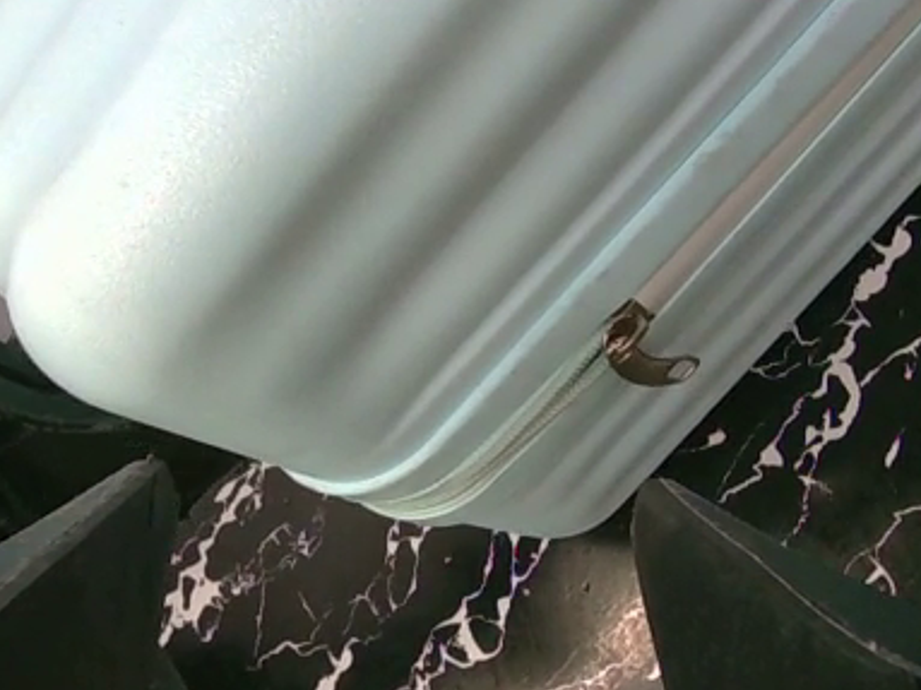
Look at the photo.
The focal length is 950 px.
1. Considering only straight-line distance, is the luggage at (397, 145) more than 5.1 inches from the gripper's fingertips? (Y/N)
N.
2. If the goal is to move the gripper away from the zipper teeth at (494, 457), is the correct sideways direction left or right?
Left.
3. In the picture, does the path from the zipper teeth at (494, 457) to the luggage at (397, 145) go down or up?
Up.
